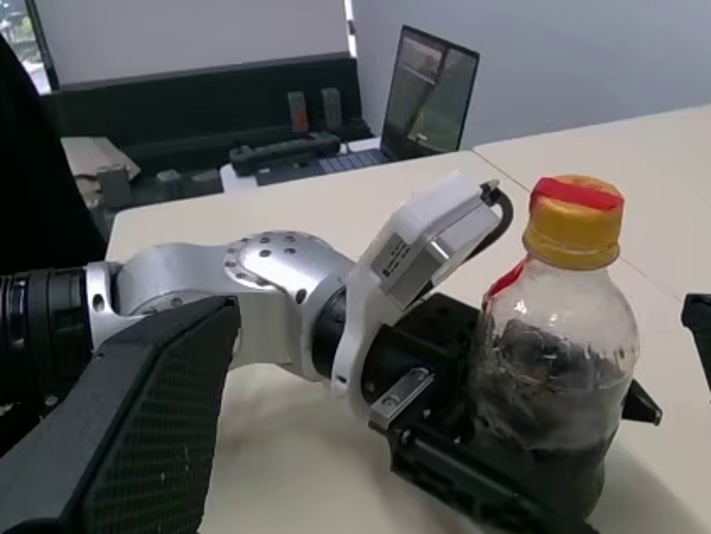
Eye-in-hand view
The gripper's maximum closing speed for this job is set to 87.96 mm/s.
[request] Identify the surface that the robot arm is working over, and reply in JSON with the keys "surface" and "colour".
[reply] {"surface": "table", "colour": "off-white"}
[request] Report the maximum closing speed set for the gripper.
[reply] The gripper's maximum closing speed is set to 87.96 mm/s.
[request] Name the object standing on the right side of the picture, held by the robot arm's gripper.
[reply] It is a clear plastic bottle with a cap.
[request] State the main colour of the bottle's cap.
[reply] The bottle's cap is mainly yellow-orange.
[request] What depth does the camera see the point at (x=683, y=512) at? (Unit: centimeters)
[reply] Approx. 29.2 centimetres
